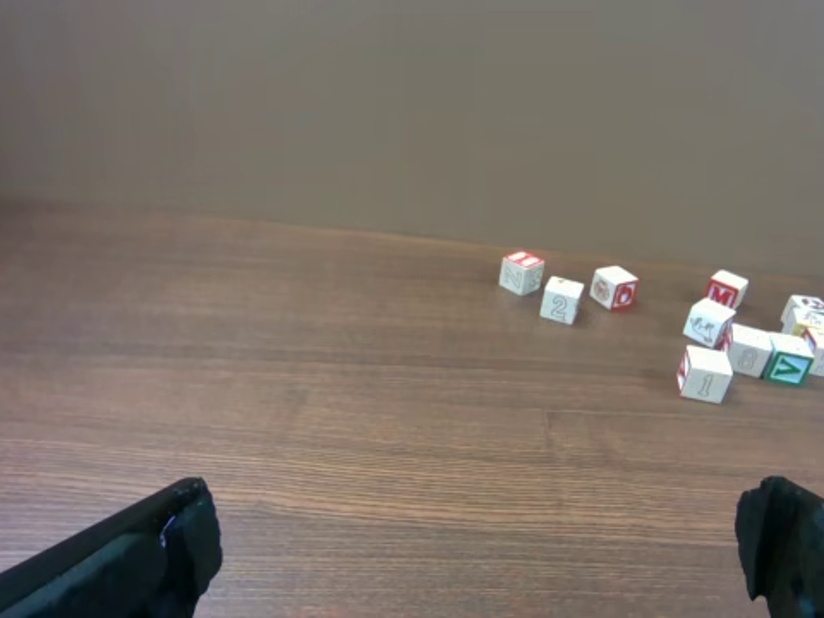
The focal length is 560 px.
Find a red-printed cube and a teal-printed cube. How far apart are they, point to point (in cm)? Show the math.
Red-printed cube: pixel (521, 272), depth ≈ 52.3 cm
Teal-printed cube: pixel (790, 363), depth ≈ 44.4 cm
Offset in the image plane ≈ 22.6 cm
Depth offset = 52.3 − 44.4 = 7.9 cm
Straight-line distance = √(offset in the image plane² + depth offset²) = √(22.6² + 7.9²) = 23.9 cm
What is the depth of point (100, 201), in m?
0.599
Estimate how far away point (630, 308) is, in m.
0.539
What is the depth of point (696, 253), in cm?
64.5
